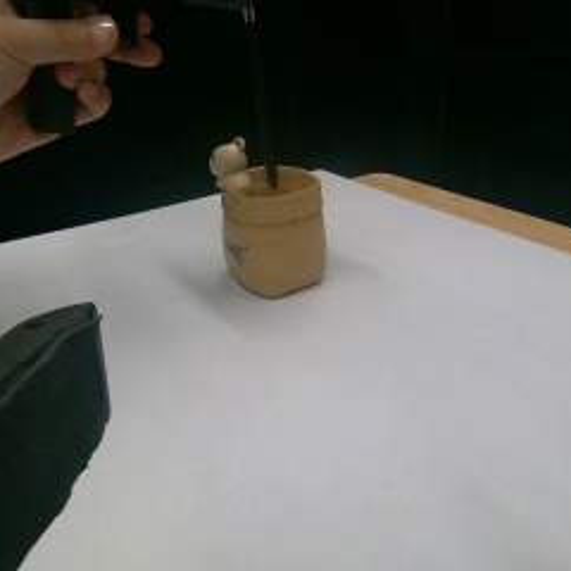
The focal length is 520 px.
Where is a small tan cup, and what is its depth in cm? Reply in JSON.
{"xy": [274, 227], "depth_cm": 35.4}
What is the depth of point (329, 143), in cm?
140.7
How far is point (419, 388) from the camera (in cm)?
28.3
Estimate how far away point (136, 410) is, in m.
0.276
